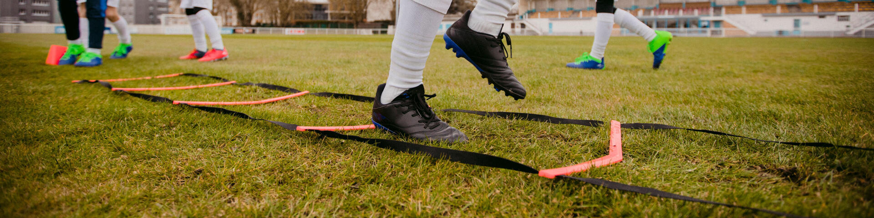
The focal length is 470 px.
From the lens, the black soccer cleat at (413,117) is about 114 centimeters away.
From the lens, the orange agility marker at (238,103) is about 155 centimeters away.
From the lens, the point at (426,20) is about 107 centimeters away.
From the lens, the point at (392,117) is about 114 centimeters away.
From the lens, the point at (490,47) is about 124 centimeters away.
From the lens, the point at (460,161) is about 96 centimeters away.
